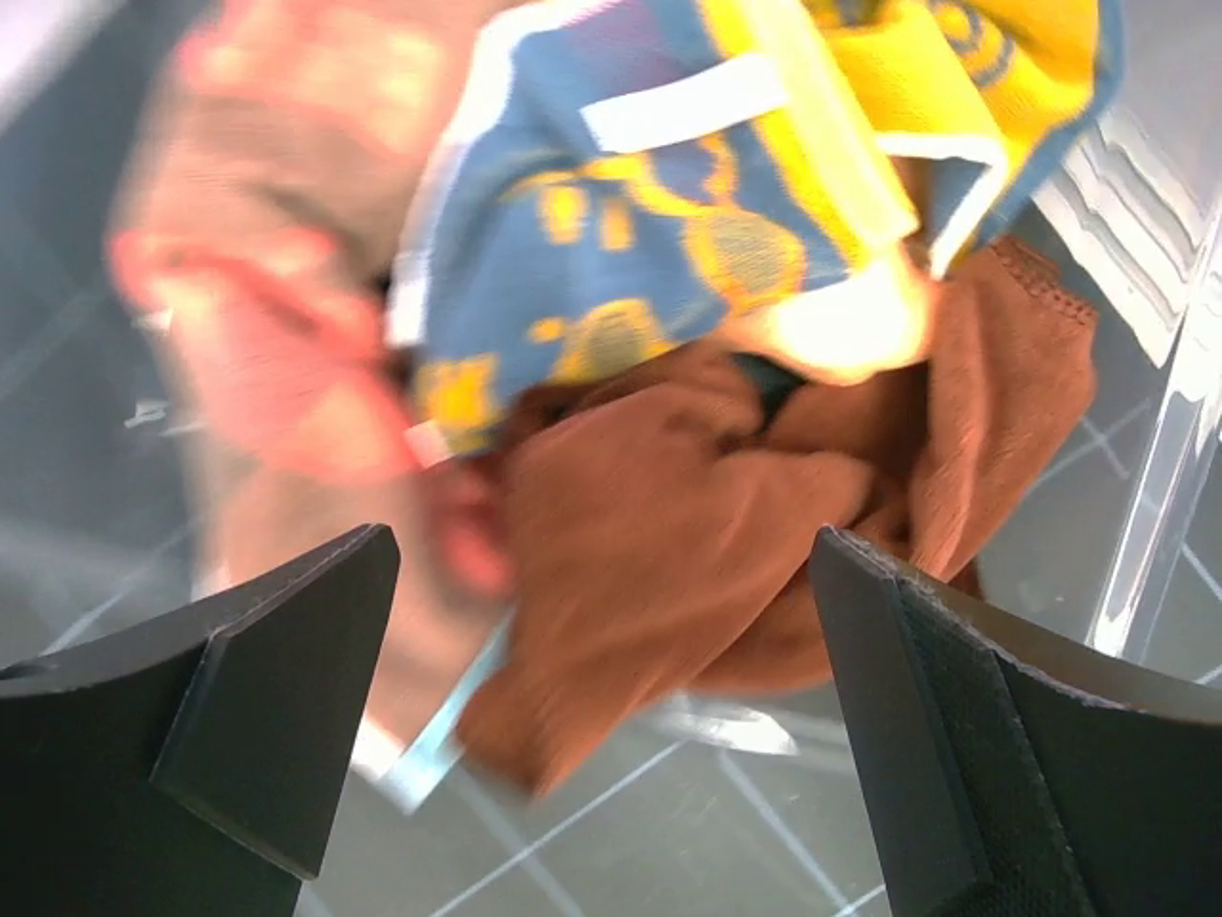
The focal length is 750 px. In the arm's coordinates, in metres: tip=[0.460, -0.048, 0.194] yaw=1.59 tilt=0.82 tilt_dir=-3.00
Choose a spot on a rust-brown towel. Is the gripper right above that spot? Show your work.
Rust-brown towel: pixel (663, 516)
Spot straight below the gripper: (632, 506)
Offset right in the picture ≈ 0.008 m
Offset up in the picture ≈ -0.003 m
Picture right, in the arm's axes = (cos(yaw), sin(yaw)) = (cos(1.59), sin(1.59)) = (-0.019, 1.000)
Picture up, in the arm's axes = (-sin(yaw), cos(yaw)) = (-1.000, -0.019)
Move = offset right * picture right + offset up * picture up = 0.008 * (-0.019, 1.000) + (-0.003) * (-1.000, -0.019) = (0.003, 0.008) m
Goal = tip + move = (0.460, -0.048) + (0.003, 0.008) = (0.463, -0.040) m
Length of the move = sqrt(0.003^2 + 0.008^2) = 0.009 m
Lined up (within 0.02 m)? 0.009 < 0.02, so yes
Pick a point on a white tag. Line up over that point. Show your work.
White tag: pixel (736, 90)
Spot straight below the gripper: (632, 506)
Offset right in the picture ≈ 0.027 m
Offset up in the picture ≈ 0.124 m
Picture right, in the arm's axes = (cos(yaw), sin(yaw)) = (cos(1.59), sin(1.59)) = (-0.019, 1.000)
Picture up, in the arm's axes = (-sin(yaw), cos(yaw)) = (-1.000, -0.019)
Move = offset right * picture right + offset up * picture up = 0.027 * (-0.019, 1.000) + 0.124 * (-1.000, -0.019) = (-0.125, 0.025) m
Goal = tip + move = (0.460, -0.048) + (-0.125, 0.025) = (0.335, -0.023) m
Length of the move = sqrt((-0.125)^2 + 0.025^2) = 0.127 m
Lined up before moving (within 0.02 m)? 0.127 >= 0.02, so no
